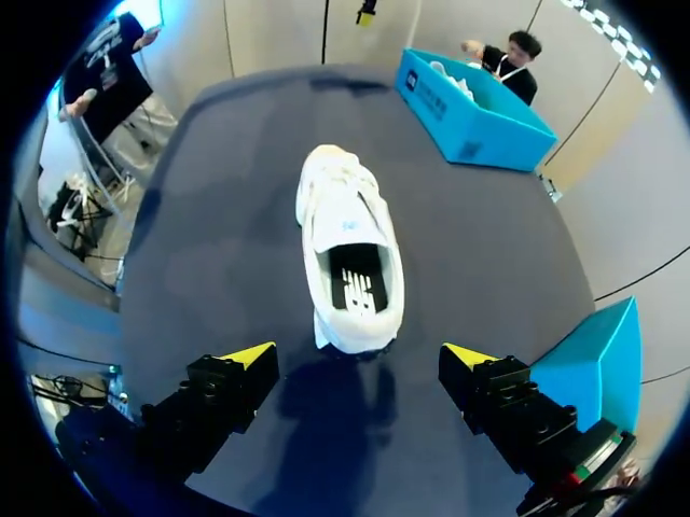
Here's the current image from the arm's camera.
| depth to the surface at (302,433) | 0.205 metres. |
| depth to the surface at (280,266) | 0.281 metres. |
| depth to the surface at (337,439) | 0.207 metres. |
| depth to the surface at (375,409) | 0.227 metres. |
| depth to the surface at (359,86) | 0.501 metres. |
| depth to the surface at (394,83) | 0.539 metres. |
